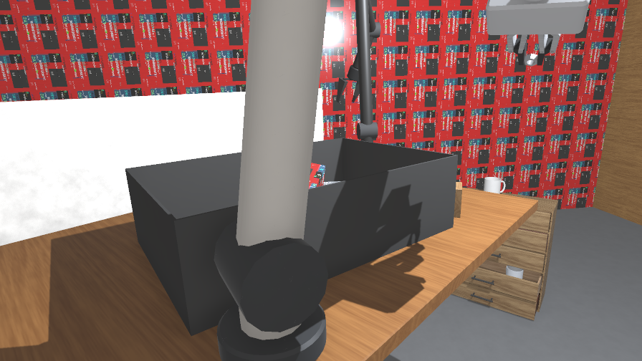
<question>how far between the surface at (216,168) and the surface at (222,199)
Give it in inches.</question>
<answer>3 in</answer>
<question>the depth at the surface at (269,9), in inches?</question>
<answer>14 in</answer>
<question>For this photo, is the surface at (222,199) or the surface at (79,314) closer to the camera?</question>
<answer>the surface at (79,314)</answer>
